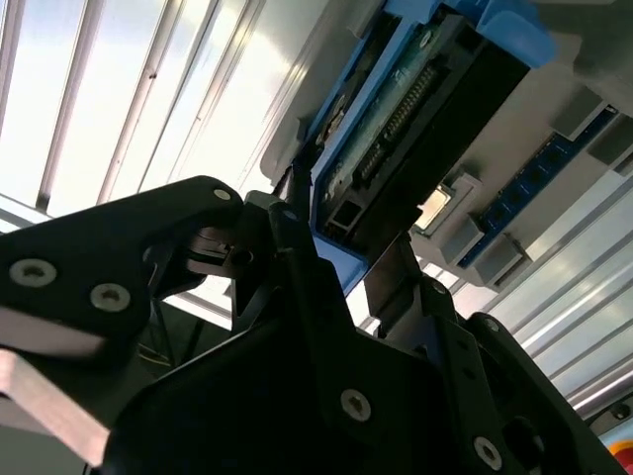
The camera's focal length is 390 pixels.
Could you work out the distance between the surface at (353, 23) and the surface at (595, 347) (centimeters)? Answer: 36.3 centimeters
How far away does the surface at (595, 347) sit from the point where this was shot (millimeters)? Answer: 365 millimeters
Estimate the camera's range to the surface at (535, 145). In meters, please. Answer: 0.256 meters
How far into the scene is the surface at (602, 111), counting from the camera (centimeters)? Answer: 22.6 centimeters
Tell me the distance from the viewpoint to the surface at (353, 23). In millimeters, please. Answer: 216 millimeters
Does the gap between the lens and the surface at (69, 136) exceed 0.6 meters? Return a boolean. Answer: false
